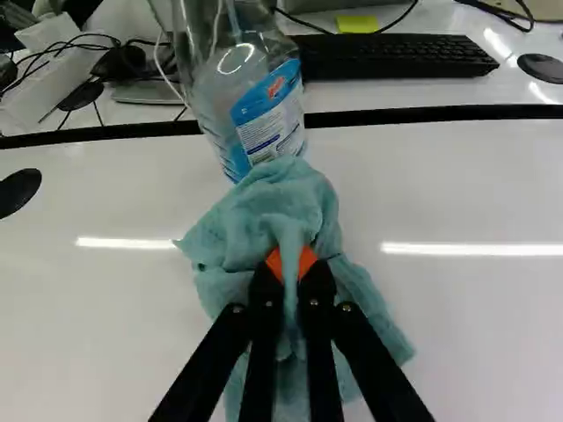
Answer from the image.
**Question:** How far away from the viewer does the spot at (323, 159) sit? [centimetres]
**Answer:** 27.4

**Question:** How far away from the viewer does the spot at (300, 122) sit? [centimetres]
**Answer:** 23.4

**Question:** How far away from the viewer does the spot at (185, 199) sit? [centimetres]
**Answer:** 26.0

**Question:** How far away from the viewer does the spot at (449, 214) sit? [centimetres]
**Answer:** 22.5

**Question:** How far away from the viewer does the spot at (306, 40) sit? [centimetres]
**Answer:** 35.8

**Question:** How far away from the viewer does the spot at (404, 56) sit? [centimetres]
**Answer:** 31.7

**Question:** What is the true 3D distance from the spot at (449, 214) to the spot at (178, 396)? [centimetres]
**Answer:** 27.0

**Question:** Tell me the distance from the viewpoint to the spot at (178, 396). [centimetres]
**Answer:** 8.2

